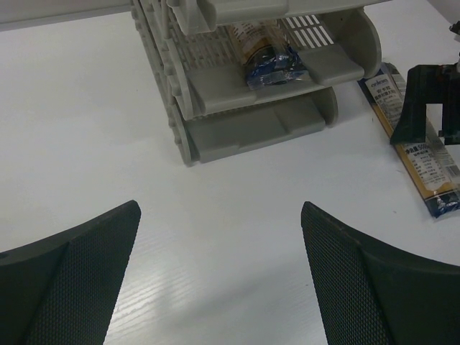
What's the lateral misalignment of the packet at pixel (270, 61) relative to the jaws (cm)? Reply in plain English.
For the fingers to line up with the packet at pixel (270, 61), the hand should shift 4.9cm to the right.
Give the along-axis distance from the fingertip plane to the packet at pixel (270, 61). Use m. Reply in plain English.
The packet at pixel (270, 61) lies ahead of the gripper tips, along the gripper axis, by 0.216m.
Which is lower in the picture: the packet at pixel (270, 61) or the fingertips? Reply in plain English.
In the picture, the fingertips appear lower than the packet at pixel (270, 61).
